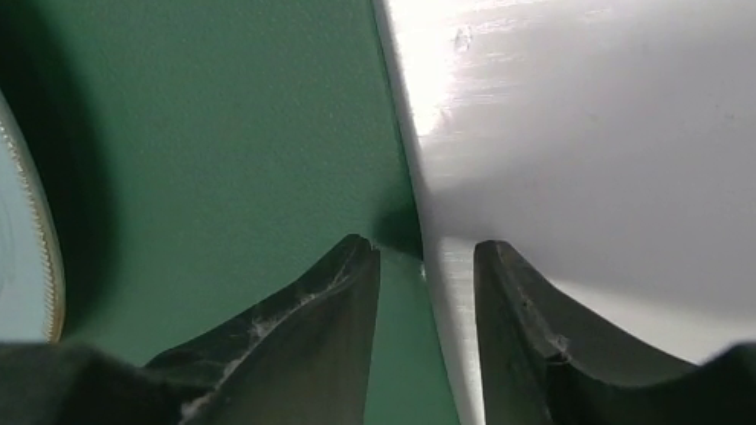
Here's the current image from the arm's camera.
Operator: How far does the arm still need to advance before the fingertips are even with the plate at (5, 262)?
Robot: 2.4 centimetres
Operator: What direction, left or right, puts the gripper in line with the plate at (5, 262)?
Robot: Left
